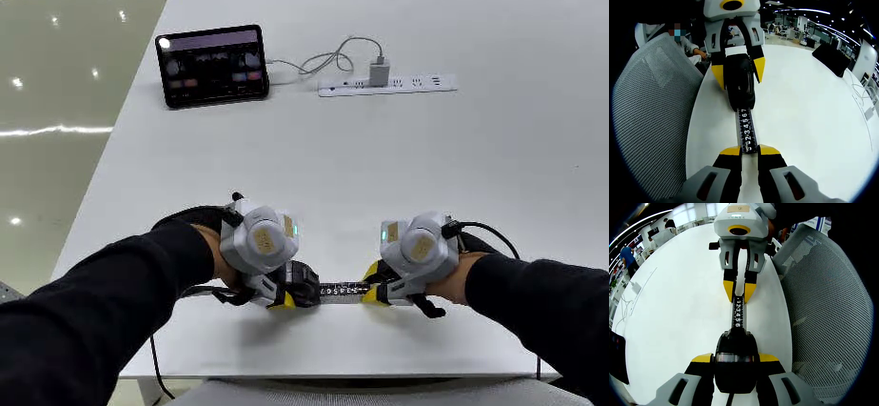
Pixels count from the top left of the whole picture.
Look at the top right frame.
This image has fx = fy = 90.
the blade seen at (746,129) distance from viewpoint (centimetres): 13.4
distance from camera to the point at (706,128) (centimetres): 14.7
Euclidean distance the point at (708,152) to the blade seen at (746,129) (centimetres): 7.4
